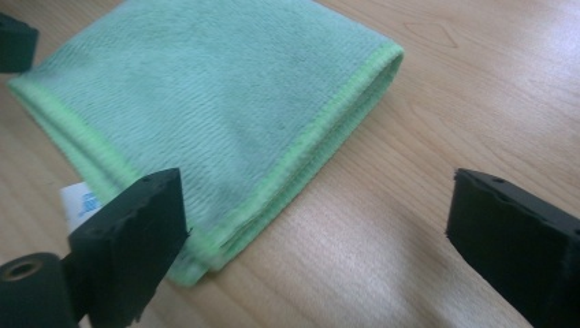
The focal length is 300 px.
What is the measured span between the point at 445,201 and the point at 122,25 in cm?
14.8

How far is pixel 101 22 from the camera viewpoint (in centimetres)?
12.1

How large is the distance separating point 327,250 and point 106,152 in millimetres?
83

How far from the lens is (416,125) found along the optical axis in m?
0.134

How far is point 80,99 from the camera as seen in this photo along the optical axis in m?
0.108

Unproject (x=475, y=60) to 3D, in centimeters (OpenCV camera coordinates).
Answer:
(9.6, -5.3, 15.2)

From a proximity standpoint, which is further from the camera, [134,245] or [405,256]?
[405,256]

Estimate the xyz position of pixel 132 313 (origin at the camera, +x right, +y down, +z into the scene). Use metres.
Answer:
(-0.033, 0.032, 0.062)

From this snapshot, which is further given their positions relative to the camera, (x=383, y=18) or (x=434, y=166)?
(x=383, y=18)

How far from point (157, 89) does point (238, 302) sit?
0.264 feet

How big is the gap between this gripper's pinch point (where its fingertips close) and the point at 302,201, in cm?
1.1

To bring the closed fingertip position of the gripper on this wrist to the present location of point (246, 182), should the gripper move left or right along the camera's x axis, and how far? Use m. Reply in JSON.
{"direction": "left", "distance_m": 0.022}

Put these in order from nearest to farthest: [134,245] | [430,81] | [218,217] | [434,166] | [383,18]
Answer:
[134,245] → [218,217] → [434,166] → [430,81] → [383,18]

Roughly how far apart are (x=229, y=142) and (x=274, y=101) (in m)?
0.021

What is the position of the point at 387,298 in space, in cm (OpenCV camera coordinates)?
(3.3, 4.6, 10.1)

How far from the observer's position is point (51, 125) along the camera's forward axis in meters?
0.108

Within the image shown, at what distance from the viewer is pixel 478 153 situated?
0.414 feet

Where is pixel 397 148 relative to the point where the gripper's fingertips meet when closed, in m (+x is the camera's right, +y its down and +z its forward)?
(0.038, -0.013, 0.016)

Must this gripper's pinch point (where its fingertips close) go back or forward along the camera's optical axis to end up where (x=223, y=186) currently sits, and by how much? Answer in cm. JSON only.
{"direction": "back", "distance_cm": 2.1}

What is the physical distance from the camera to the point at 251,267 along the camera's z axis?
0.350ft

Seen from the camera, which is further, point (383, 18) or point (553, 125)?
point (383, 18)

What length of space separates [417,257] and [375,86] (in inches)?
2.82

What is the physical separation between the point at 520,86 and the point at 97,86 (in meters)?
0.187

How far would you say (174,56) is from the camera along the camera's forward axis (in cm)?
11.4

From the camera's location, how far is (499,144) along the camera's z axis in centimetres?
12.8

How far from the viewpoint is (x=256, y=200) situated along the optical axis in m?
0.090

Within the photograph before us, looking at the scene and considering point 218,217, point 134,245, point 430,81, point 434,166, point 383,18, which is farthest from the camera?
point 383,18
